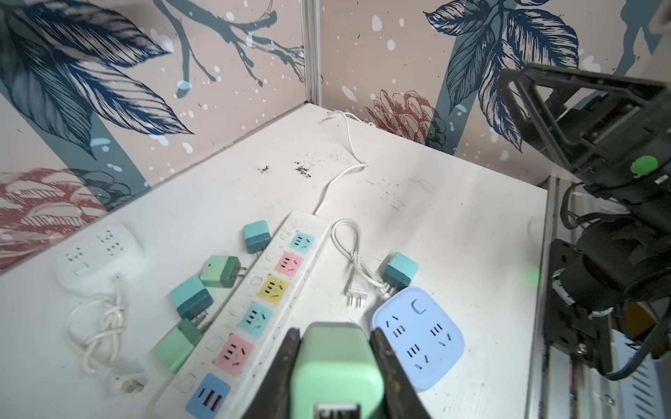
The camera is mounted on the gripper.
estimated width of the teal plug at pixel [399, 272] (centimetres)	4
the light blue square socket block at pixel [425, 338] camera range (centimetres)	30
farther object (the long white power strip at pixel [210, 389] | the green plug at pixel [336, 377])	long white power strip
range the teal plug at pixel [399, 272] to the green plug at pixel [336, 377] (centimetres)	32
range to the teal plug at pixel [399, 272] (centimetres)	36
